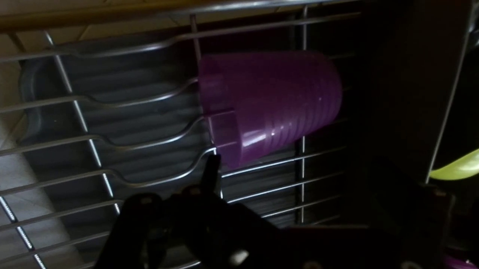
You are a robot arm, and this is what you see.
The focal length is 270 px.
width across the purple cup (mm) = 65
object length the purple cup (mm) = 101
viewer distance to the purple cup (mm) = 161
